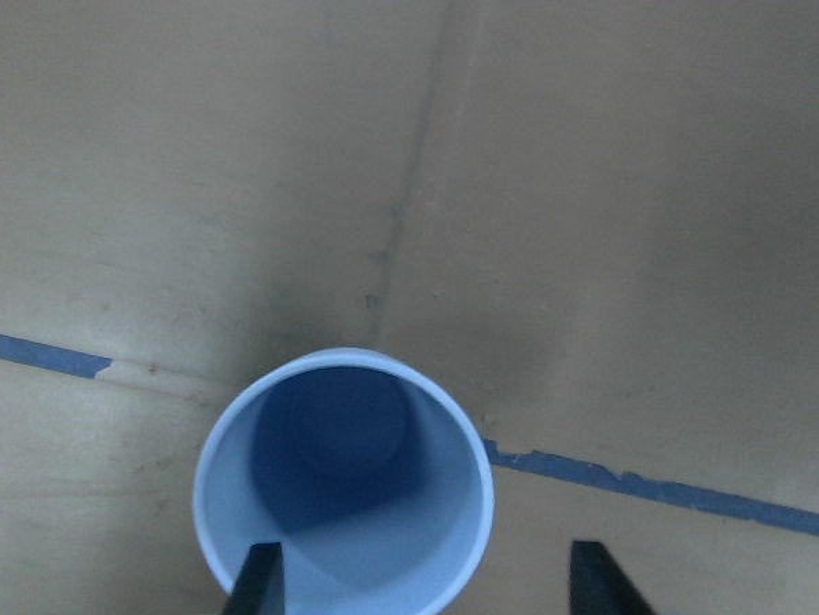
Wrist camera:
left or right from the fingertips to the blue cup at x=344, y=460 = left
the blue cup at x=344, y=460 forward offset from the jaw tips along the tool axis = 4.3 in
